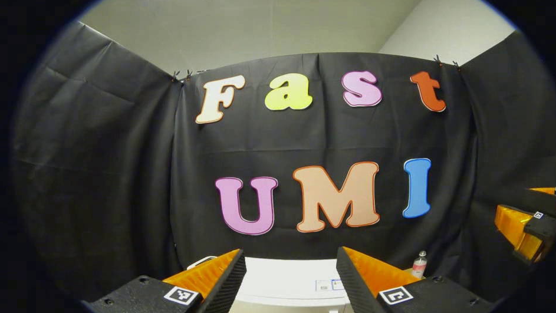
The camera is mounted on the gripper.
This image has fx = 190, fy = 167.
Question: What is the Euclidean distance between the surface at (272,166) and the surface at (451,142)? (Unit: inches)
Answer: around 37.3 in

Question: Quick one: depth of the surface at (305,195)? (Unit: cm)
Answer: around 76.8 cm

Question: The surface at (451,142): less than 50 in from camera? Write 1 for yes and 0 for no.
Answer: 1

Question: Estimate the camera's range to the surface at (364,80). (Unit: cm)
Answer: around 85.0 cm

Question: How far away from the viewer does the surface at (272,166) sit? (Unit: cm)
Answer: around 83.5 cm

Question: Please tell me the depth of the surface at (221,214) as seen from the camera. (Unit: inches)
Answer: around 33.3 in

